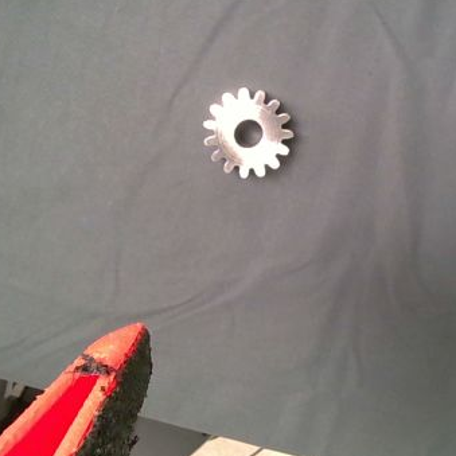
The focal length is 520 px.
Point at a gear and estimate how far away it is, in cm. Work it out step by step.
Pixel: (241, 112)
Opposite edges: (218, 102), (279, 163)
Apparent size = sqrt((279 - 218)**2 + (163 - 102)**2) = 86 px
True size ~ 4.9 cm
Depth = focal length * true size / apparent size = 520 * 4.9 / 86 = 29.6 cm
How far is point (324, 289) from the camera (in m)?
0.342
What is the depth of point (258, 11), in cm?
31.2
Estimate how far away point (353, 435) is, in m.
0.362
